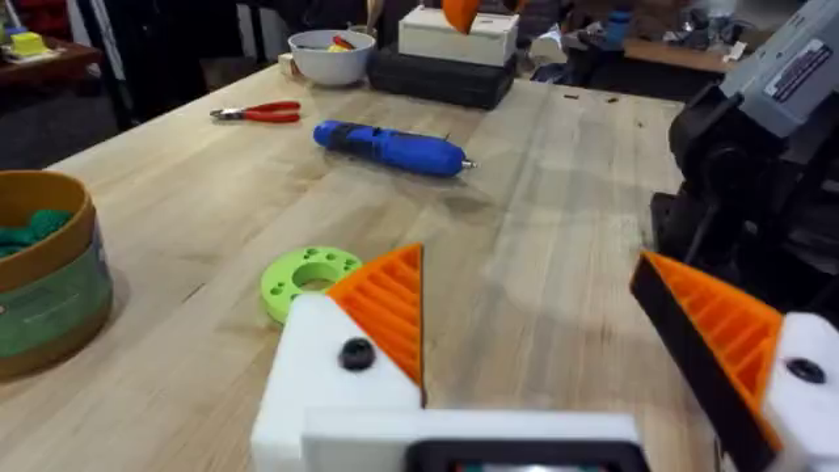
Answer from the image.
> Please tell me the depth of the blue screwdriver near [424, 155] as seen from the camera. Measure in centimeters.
Roughly 56.8 centimeters.
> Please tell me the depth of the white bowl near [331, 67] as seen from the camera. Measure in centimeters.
Roughly 80.0 centimeters.
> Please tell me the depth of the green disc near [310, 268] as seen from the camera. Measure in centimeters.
Roughly 41.5 centimeters.
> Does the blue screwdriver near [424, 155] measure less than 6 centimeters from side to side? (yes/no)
Yes.
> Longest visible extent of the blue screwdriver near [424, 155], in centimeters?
Roughly 21.5 centimeters.
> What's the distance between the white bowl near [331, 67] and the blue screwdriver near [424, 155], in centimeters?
Roughly 33.6 centimeters.
